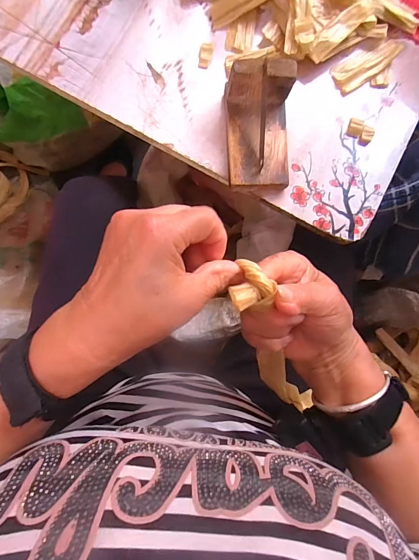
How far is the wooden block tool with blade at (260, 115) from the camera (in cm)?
32.7
